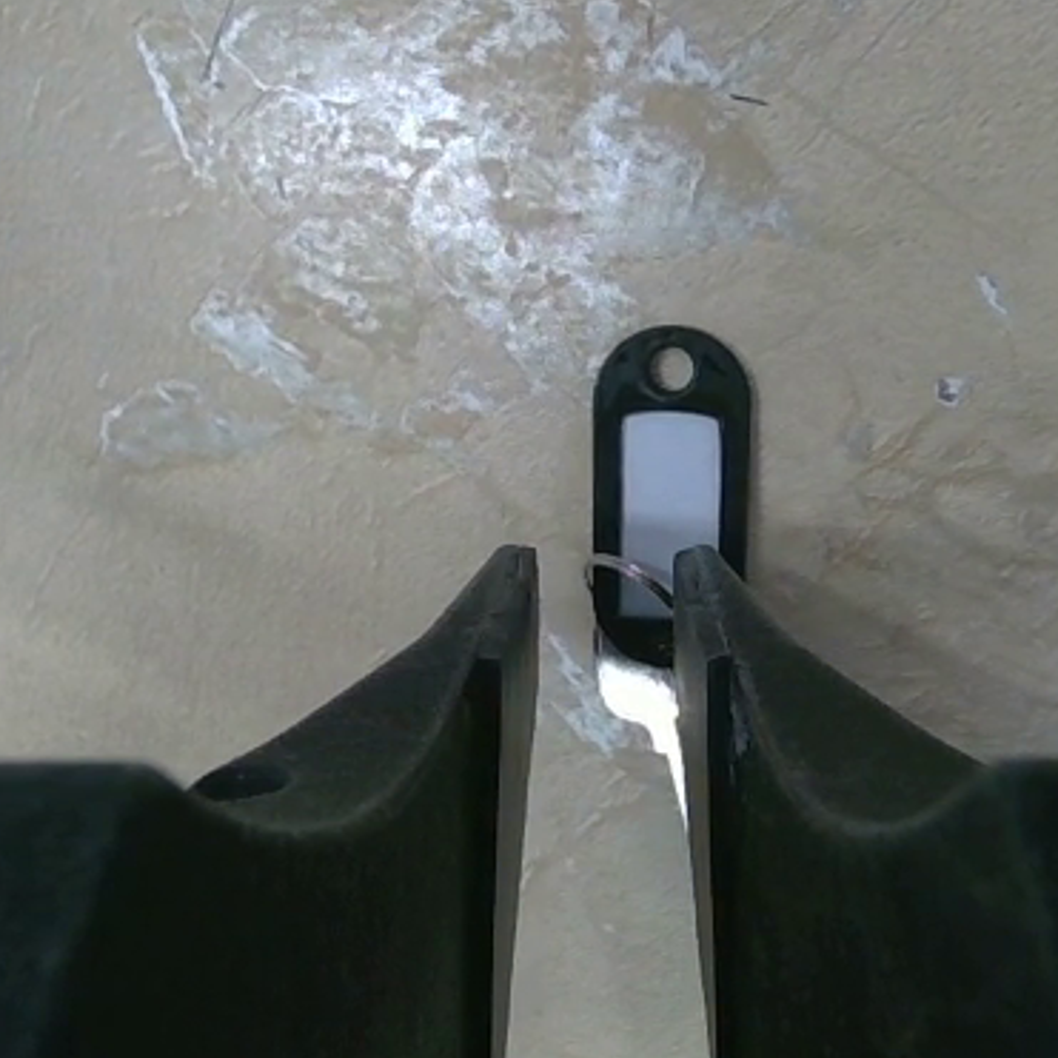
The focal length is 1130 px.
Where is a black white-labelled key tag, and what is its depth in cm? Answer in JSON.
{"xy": [671, 392], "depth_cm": 15.7}
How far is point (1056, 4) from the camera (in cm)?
13.7
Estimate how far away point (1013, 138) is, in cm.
14.1
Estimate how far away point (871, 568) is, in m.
0.156
